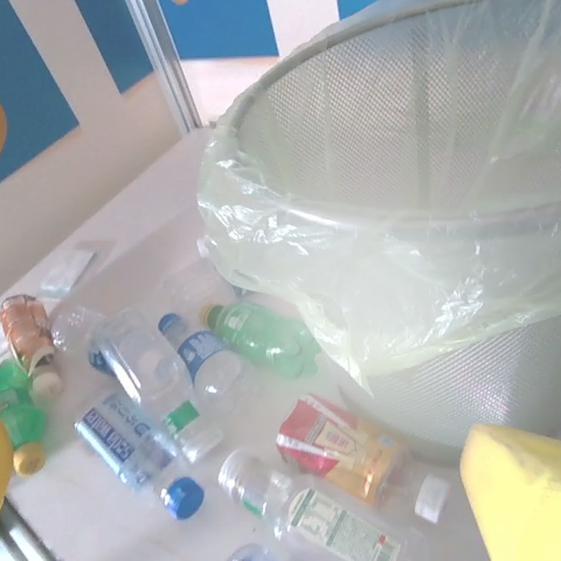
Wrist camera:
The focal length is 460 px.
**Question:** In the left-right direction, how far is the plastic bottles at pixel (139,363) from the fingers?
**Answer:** Something like 9.4 centimeters to the left.

